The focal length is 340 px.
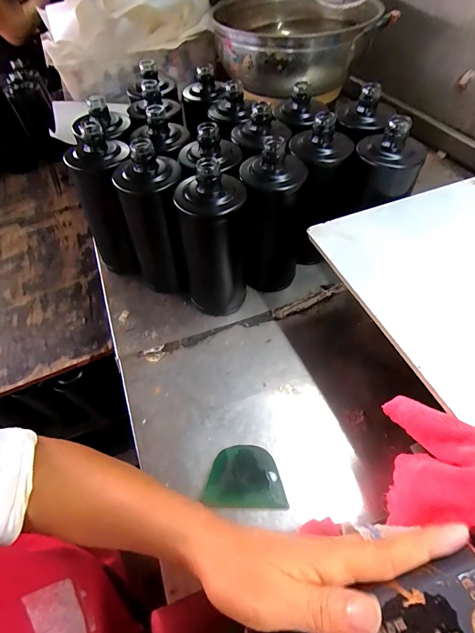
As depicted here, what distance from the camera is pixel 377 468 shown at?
33.4 centimetres

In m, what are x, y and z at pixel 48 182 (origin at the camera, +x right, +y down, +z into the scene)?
(-0.497, -0.352, 0.888)

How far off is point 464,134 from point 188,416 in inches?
28.94

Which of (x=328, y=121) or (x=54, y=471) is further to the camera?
(x=328, y=121)

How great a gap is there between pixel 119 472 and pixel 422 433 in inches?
9.65

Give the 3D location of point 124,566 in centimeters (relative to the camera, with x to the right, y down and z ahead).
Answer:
(-12.4, 27.4, 37.1)

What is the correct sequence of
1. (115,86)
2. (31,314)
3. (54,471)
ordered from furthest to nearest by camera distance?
(115,86), (31,314), (54,471)

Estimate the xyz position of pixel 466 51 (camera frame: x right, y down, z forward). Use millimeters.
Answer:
(402, -467, 595)

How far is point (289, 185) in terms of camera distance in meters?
0.369

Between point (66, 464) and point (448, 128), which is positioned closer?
point (66, 464)

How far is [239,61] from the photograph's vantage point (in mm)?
616

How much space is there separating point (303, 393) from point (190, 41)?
81.0cm

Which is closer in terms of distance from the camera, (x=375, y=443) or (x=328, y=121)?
(x=375, y=443)

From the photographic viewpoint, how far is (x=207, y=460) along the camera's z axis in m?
0.344

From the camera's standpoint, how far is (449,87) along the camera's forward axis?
25.58 inches

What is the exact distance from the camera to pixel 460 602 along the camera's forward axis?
0.533 feet

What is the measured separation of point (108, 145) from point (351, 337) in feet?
1.277

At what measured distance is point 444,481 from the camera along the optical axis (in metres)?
0.226

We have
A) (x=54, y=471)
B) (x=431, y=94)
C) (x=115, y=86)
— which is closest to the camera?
(x=54, y=471)

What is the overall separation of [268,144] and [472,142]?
529 millimetres

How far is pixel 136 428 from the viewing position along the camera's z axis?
1.227 ft

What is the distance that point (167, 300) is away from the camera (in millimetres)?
483

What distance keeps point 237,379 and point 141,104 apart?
0.412m
